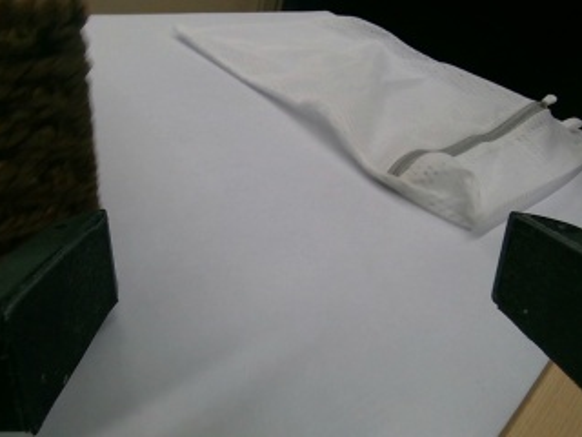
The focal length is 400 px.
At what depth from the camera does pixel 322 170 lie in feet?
0.95

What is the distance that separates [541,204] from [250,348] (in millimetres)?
267

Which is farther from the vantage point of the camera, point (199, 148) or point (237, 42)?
point (237, 42)

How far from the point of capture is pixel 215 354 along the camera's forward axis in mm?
166

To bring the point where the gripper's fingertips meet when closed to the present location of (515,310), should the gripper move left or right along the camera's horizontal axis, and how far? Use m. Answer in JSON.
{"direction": "right", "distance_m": 0.048}

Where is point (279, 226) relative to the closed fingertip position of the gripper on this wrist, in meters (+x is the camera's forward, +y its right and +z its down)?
(0.124, -0.010, 0.003)

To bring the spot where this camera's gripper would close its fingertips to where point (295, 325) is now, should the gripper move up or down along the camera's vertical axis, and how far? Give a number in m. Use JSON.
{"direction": "down", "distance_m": 0.048}

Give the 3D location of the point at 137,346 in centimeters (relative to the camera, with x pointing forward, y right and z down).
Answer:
(15.9, -6.4, 5.3)

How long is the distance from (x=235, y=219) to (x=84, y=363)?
4.38 inches

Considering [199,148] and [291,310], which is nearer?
[291,310]

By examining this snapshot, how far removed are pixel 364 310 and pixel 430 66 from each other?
1.382 ft

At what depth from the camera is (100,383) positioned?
0.475 ft

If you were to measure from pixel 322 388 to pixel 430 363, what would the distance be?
5.6cm

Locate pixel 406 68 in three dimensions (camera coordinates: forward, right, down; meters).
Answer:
(0.499, 0.142, -0.186)

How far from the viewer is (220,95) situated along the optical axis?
34.3 centimetres

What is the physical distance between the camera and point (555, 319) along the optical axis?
0.08 meters

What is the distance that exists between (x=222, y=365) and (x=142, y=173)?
0.14 meters

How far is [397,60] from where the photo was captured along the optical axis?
1.677 ft

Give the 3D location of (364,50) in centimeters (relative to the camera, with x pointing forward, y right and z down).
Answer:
(51.5, 9.4, -21.7)

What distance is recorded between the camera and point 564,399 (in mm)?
188

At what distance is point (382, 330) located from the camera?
197 mm

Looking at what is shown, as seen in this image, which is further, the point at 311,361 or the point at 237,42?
the point at 237,42

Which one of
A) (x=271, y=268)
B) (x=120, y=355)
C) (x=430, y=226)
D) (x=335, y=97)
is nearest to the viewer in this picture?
(x=120, y=355)

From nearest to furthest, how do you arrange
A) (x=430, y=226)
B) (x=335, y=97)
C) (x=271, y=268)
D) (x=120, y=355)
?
1. (x=120, y=355)
2. (x=271, y=268)
3. (x=430, y=226)
4. (x=335, y=97)

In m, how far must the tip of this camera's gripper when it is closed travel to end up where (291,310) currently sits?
0.09

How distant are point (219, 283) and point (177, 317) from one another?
0.092ft

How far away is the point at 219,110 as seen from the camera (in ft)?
1.06
